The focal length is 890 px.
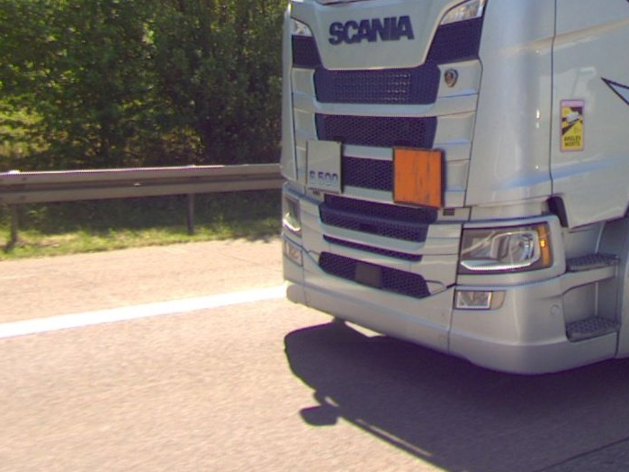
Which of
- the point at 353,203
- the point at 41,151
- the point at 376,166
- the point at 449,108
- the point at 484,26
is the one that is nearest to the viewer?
the point at 484,26

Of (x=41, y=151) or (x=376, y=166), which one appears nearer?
(x=376, y=166)

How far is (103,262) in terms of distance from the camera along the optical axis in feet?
27.8

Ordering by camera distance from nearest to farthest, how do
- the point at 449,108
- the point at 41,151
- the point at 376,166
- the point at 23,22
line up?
the point at 449,108 < the point at 376,166 < the point at 23,22 < the point at 41,151

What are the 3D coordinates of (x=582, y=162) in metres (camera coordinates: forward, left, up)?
(4.39, -1.36, 0.35)

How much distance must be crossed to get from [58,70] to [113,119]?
117cm

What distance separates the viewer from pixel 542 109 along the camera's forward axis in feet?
14.6

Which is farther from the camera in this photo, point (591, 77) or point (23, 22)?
point (23, 22)

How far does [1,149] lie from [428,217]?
10676mm

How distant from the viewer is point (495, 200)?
4.86 meters

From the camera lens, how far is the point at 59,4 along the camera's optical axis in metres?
13.6

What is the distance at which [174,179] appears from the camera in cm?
1045

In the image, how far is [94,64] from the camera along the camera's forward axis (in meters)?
13.2

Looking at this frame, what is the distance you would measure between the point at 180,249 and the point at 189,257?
1.53 ft

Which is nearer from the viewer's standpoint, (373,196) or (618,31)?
(618,31)

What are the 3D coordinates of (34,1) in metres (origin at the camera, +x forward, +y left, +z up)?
(12.91, 3.91, 3.20)

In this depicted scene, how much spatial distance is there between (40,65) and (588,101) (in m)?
12.7

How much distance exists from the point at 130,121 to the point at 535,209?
31.7 feet

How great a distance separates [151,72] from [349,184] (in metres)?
8.04

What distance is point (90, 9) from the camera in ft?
47.2

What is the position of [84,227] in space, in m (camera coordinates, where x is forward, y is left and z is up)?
(10.61, 2.56, 0.12)

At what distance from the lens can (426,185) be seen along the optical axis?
534 cm

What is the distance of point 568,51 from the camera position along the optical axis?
14.2 ft
